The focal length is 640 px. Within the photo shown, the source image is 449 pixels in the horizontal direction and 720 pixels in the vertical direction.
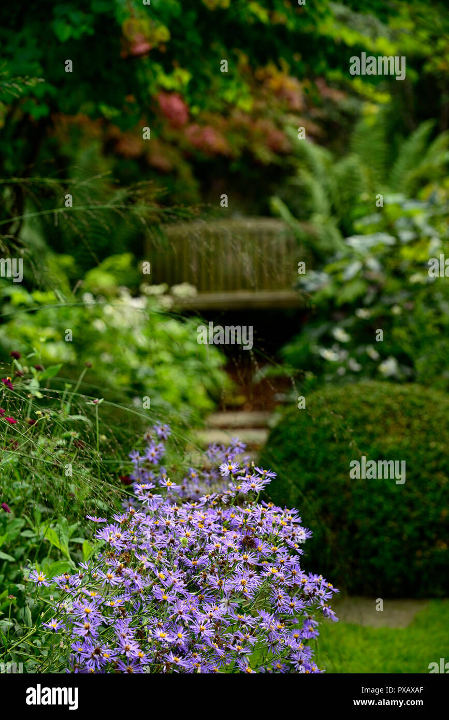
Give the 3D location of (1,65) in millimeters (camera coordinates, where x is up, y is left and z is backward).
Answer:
(1179, 892, -2543)

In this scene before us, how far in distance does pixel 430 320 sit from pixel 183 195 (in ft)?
18.2

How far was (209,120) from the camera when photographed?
798 centimetres

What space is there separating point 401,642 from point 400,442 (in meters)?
0.99

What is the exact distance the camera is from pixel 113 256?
756cm

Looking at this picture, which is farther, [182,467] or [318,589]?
[182,467]

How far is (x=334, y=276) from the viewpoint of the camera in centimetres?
573

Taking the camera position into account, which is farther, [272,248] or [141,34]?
[272,248]

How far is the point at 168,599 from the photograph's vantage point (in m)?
1.44

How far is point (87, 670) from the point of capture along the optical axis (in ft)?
4.55

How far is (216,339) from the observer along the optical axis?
94.3 inches

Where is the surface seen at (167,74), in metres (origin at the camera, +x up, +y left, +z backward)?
(1.48, 0.30, -3.30)

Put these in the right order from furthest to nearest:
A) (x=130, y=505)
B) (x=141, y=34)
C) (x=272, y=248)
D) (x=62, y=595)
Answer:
(x=272, y=248)
(x=141, y=34)
(x=130, y=505)
(x=62, y=595)

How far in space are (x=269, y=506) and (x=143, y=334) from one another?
257cm

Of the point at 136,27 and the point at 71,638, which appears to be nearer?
the point at 71,638

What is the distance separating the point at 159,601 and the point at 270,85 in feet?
25.9

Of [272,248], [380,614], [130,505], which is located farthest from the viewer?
[272,248]

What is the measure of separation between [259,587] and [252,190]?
9.60m

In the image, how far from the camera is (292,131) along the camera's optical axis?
7754mm

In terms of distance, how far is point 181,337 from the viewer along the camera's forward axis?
4586 mm

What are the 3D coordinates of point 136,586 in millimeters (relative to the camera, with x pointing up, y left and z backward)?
(-534, 206, -1500)

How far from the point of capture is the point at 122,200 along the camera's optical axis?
2.86 meters

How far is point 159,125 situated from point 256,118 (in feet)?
17.7
